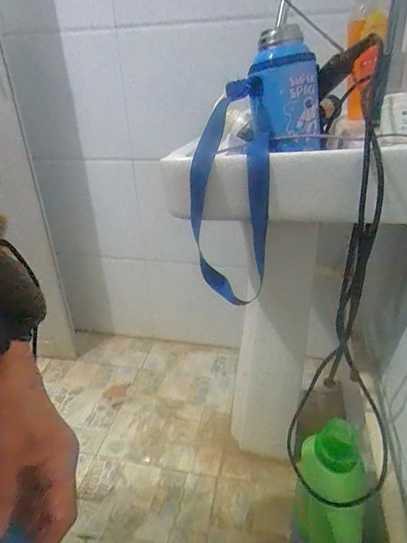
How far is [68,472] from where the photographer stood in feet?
0.805

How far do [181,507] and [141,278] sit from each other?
0.634m

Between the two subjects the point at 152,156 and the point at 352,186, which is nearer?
the point at 352,186

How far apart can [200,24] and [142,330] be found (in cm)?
89.2

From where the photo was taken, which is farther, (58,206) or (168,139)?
(58,206)

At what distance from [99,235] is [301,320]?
0.730m

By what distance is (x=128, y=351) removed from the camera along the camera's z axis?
121.7 cm

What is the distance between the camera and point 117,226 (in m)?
1.125

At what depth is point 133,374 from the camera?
44.44 inches

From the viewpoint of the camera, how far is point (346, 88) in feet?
1.681

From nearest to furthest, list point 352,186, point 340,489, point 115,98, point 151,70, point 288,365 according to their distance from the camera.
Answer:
1. point 352,186
2. point 340,489
3. point 288,365
4. point 151,70
5. point 115,98

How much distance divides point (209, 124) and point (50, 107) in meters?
0.748

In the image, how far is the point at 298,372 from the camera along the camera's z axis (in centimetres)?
72.6

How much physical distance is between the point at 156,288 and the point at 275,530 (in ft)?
2.288

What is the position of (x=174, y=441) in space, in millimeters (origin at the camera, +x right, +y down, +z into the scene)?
(-70, 414, 909)

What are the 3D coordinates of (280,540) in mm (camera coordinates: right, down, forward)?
(146, 513, 710)

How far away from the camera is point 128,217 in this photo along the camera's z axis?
110.3cm

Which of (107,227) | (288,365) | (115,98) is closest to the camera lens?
(288,365)

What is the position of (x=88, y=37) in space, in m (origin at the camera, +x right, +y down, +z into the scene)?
(-0.294, -0.600, 0.954)

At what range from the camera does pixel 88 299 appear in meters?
1.270

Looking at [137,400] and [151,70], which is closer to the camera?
[151,70]

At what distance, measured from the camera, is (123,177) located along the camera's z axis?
104.2cm

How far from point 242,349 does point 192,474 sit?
1.051 feet
